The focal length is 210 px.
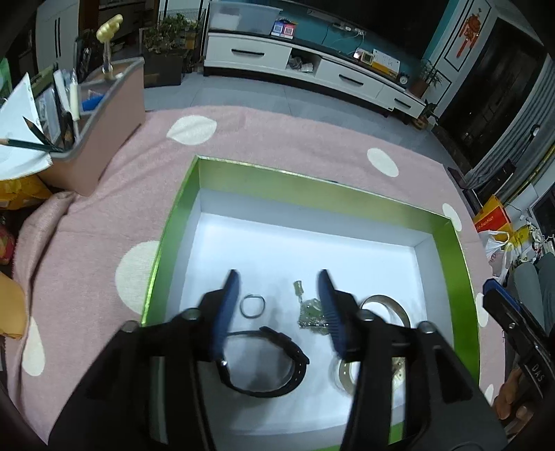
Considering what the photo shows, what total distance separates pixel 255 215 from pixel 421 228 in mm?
186

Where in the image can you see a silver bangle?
[395, 307]

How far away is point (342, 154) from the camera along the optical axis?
0.316 meters

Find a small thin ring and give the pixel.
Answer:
(252, 306)

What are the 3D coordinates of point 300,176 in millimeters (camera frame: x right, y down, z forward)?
(17, -32, 155)

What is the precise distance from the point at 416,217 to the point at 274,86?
5.219ft

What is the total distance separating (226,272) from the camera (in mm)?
174

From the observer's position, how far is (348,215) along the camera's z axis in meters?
0.191

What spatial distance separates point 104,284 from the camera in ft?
0.444

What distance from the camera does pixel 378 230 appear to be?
0.212 metres

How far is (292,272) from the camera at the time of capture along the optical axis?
0.622 ft

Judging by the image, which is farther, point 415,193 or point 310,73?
point 310,73

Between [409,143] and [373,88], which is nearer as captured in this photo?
[373,88]

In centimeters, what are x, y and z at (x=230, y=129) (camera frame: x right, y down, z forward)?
(-6.6, -12.6, 27.6)

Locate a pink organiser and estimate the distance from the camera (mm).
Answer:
(104,132), 168 mm

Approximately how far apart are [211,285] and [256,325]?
0.162 feet

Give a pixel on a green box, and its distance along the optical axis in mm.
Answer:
(347, 196), 171 mm

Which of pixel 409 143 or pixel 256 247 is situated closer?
pixel 256 247

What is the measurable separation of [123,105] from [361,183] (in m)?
0.345

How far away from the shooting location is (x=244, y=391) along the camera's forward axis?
0.108 meters

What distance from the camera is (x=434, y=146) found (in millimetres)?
1813

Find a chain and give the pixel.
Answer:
[309, 312]

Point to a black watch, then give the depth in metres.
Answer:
[274,364], 0.141 metres
